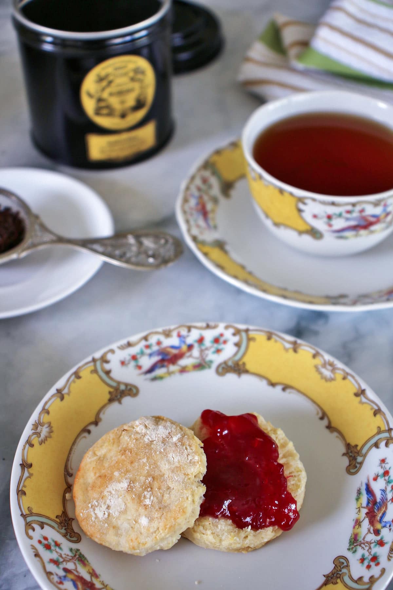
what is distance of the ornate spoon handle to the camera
roughly 17.7in
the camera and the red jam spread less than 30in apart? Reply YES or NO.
YES
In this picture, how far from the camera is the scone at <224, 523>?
roughly 13.4in
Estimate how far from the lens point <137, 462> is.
roughly 13.4in
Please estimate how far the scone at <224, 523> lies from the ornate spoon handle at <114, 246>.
roughly 6.7in
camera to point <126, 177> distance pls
roughly 20.9in
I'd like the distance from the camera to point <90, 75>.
roughly 18.1in
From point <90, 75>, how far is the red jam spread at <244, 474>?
roughly 9.3in
